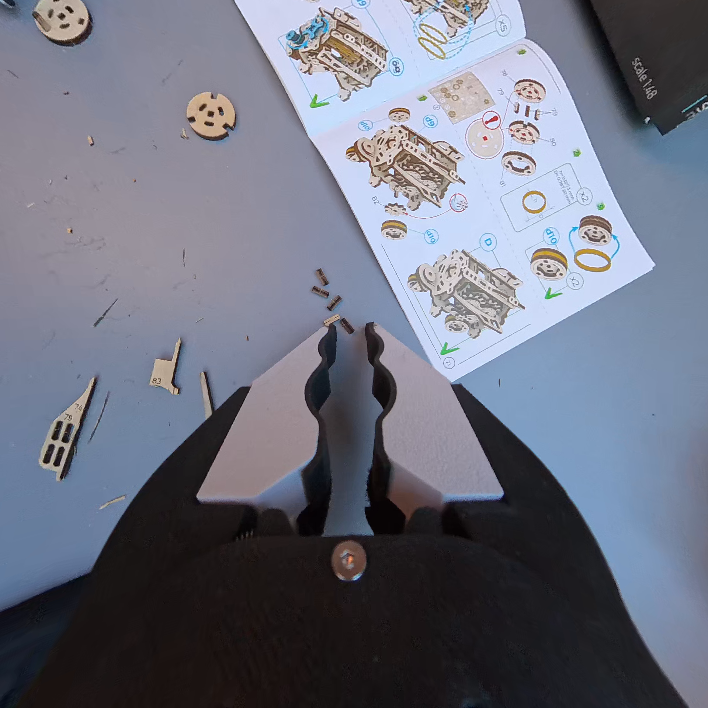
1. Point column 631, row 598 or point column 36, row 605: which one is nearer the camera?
point column 36, row 605
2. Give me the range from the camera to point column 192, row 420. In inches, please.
5.9 in
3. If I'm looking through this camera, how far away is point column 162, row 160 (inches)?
6.1 in
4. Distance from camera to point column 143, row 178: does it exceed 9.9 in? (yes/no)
no
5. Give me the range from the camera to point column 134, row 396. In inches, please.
5.8 in
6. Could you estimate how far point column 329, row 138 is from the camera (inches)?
6.3 in
